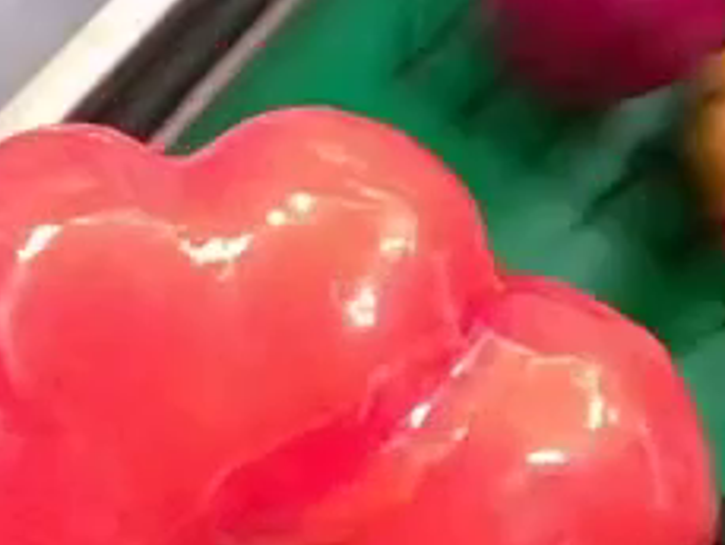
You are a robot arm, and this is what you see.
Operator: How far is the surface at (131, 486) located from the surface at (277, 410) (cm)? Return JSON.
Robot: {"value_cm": 1.2}
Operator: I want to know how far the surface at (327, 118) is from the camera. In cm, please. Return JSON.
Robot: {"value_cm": 8.6}
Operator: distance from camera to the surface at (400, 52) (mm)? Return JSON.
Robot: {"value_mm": 360}
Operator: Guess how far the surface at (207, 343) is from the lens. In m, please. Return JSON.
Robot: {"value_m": 0.072}
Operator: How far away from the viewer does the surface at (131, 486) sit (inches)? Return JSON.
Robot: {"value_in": 2.8}
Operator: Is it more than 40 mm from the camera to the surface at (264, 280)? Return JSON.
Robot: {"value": true}
